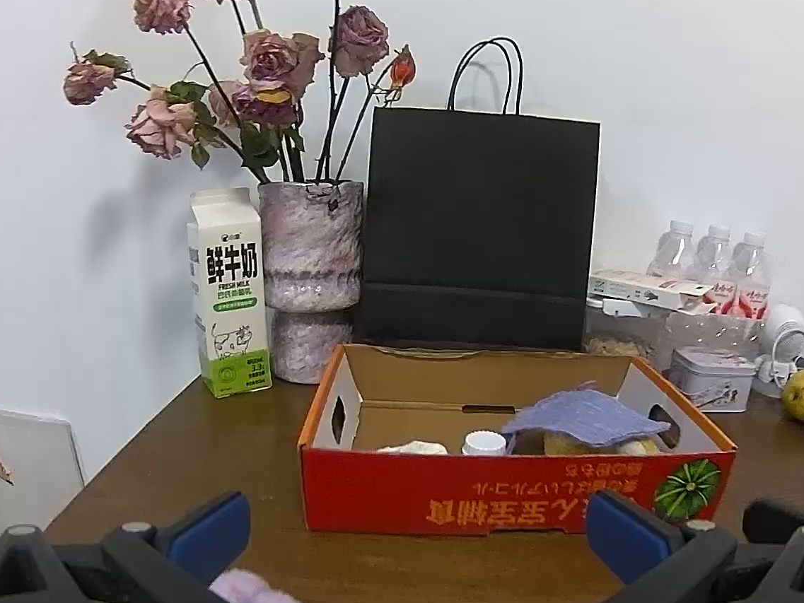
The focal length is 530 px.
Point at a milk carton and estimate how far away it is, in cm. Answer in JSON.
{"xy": [223, 233], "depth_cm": 53.6}
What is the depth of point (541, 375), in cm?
57.4
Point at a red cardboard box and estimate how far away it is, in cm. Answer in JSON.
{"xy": [377, 396], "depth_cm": 58.0}
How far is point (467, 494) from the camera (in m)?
0.358
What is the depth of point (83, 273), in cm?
72.6
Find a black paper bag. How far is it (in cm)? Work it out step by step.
Pixel: (479, 218)
Opposite edges: (367, 186), (594, 205)
Span in pixels = √((594 - 367)² + (205 - 186)²) = 228 px
Physical span ≈ 25.3 cm
Distance from the camera = focal length × physical span / span in pixels = 530 × 25.3 / 228 = 58.8 cm
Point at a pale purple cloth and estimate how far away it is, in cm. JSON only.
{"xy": [589, 416], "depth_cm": 42.6}
